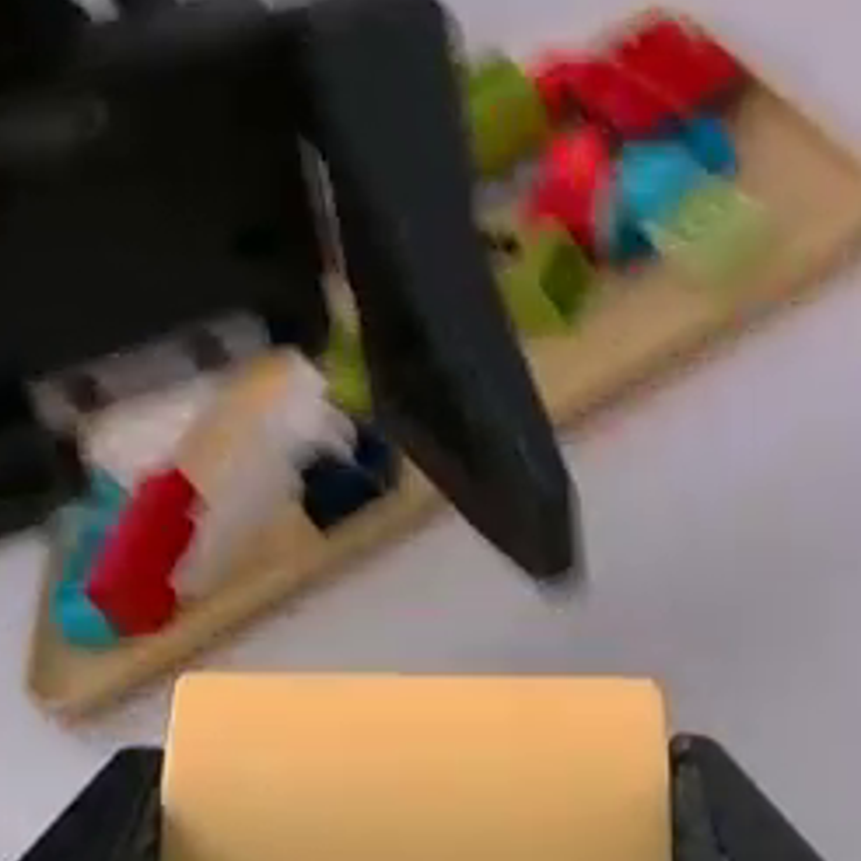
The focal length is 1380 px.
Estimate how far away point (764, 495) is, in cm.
41.3
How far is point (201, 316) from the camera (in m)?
0.20
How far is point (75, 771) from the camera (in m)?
0.50
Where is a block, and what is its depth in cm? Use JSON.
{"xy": [715, 232], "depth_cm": 49.0}
